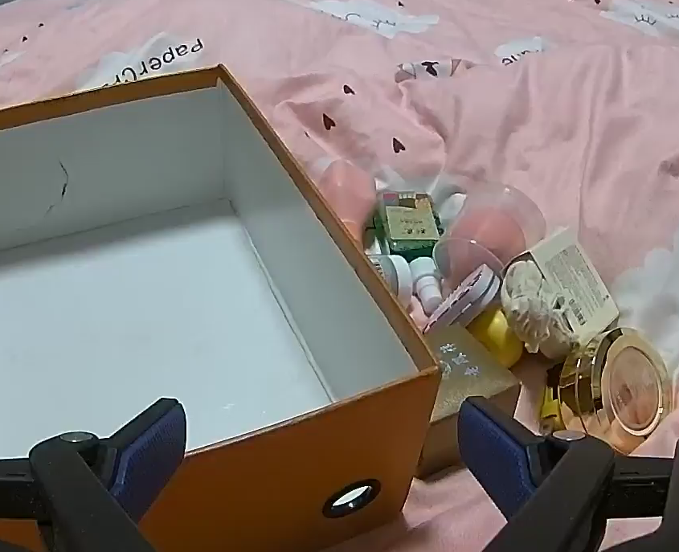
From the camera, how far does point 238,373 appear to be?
34.5 cm

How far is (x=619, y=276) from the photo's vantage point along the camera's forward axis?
367 millimetres

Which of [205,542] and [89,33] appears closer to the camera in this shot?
[205,542]

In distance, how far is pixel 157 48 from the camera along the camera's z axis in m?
0.669

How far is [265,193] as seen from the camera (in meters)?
0.368

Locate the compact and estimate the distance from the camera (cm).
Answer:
(628, 393), 30.5 cm

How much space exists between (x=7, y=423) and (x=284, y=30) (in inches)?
21.76

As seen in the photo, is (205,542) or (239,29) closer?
(205,542)

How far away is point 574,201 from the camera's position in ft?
1.381

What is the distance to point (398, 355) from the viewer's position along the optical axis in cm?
23.5

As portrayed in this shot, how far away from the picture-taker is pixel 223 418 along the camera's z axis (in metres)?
0.323

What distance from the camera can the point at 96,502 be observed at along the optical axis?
0.078 meters

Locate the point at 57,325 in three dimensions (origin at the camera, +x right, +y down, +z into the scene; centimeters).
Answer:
(-18.3, 3.3, 36.0)

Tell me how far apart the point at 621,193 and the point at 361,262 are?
0.246 meters

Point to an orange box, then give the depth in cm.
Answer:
[319,457], 21.0 cm

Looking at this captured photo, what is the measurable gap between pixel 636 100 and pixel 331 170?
0.269 metres

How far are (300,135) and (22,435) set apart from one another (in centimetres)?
32.9

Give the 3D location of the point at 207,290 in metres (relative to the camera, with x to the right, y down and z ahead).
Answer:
(-0.087, 0.010, 0.393)

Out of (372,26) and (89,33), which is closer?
(89,33)
